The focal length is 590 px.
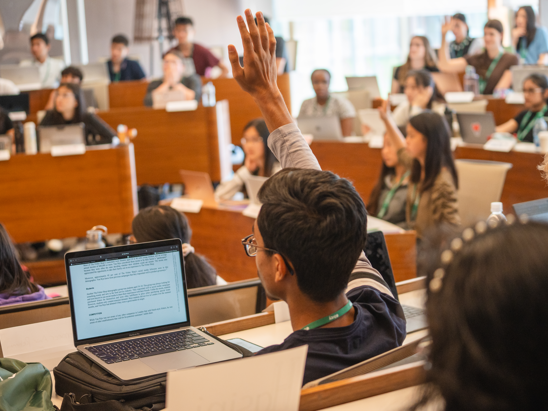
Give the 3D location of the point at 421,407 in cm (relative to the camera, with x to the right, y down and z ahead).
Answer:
(15, 21, 60)

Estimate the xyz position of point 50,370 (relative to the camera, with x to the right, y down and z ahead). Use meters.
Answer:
(-0.53, 0.39, 1.38)

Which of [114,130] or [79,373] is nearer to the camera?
[79,373]

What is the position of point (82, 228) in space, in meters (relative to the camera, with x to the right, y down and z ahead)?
(-1.33, 0.16, 4.11)

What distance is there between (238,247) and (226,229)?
13cm

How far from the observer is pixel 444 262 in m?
0.59

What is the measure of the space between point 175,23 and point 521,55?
3.93 meters

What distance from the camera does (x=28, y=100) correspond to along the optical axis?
17.4ft

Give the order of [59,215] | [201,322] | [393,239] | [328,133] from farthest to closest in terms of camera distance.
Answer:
[328,133], [59,215], [393,239], [201,322]

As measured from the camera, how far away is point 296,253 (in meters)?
1.03

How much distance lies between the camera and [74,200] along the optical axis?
4106mm

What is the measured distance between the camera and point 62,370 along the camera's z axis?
118 cm

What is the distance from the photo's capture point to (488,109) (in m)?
5.25

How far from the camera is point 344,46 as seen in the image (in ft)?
33.8

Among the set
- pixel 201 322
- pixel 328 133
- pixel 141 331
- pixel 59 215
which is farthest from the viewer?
pixel 328 133

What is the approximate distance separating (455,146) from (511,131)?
1.71 feet

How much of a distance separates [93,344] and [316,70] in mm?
4734

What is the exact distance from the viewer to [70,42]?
29.2 ft

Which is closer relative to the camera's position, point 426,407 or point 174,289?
point 426,407

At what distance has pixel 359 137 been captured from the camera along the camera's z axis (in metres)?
5.14

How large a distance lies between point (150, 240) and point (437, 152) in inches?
69.2

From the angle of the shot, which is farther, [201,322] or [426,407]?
[201,322]

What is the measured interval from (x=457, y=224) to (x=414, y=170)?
436 millimetres
